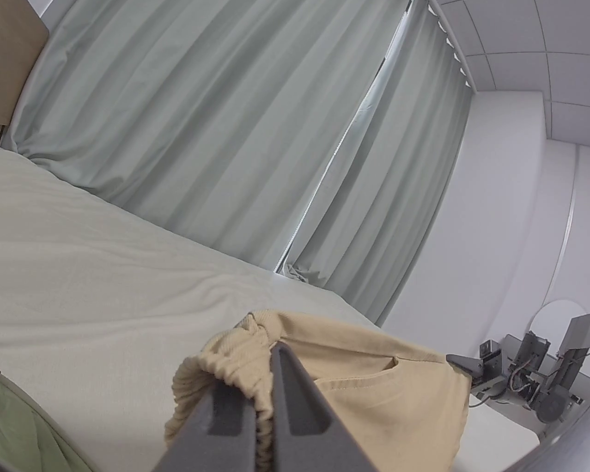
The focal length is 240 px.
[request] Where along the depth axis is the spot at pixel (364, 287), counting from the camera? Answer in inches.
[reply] The depth is 71.4 in.
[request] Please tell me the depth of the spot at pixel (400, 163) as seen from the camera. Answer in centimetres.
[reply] Looks like 165.2 cm.
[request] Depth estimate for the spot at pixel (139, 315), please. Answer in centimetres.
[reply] Around 33.4 cm.
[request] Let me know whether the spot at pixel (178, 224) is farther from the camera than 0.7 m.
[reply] yes
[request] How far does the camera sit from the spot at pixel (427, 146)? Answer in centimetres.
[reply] Around 176.2 cm.
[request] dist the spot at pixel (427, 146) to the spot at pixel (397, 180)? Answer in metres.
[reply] Close to 0.465 m.
